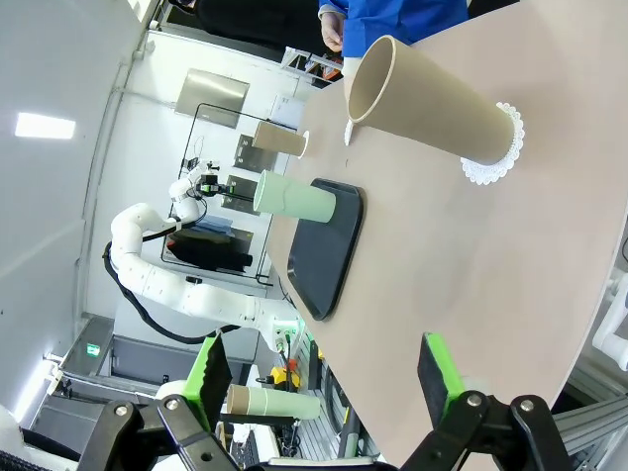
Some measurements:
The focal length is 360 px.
Do you think the point at (574, 183) or the point at (83, 357) is closer to the camera?
The point at (574, 183).
Kindly provide the distance between the point at (425, 130) and the point at (286, 262).
0.74 m.
What is the depth value of the point at (33, 311)?
2.61 m.
How do the point at (425, 130) and the point at (60, 11) compare, which is closer to the camera?
The point at (425, 130).
How far is the point at (262, 112) from me, looking through this camera?
4.31 m.
